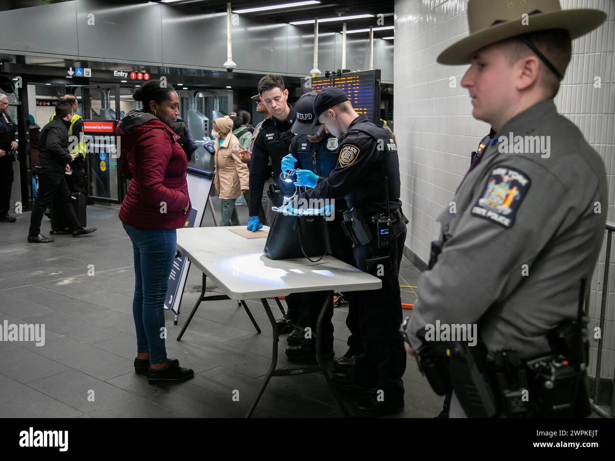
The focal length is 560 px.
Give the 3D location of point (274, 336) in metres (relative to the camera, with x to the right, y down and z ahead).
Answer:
(-0.17, 0.55, 2.92)

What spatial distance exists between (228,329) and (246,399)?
1.19 metres

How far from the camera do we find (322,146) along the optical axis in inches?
133

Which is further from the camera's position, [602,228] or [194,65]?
[194,65]

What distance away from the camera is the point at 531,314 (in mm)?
1287

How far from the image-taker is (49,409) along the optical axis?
2.99 m

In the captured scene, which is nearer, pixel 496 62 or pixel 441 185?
pixel 496 62

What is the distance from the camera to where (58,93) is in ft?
38.9

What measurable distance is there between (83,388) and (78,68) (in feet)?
23.4

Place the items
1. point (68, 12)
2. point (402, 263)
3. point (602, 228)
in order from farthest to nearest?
point (68, 12), point (402, 263), point (602, 228)

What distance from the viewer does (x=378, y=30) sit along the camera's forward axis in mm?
12583

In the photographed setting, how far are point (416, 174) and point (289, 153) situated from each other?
3.32 m

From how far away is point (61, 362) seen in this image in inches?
143

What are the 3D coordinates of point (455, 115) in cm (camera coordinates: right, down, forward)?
(131, -102, 493)

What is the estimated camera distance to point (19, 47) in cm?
819

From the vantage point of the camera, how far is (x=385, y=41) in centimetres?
1354

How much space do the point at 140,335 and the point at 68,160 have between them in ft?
15.8

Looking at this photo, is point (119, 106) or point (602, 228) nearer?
point (602, 228)

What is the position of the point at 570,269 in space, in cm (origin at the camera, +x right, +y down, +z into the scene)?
(60, 9, 127)

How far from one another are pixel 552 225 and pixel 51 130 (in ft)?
24.4

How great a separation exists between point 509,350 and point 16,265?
6.10m

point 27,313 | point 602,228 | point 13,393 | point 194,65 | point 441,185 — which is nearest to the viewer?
point 602,228

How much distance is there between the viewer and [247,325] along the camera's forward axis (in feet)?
14.5
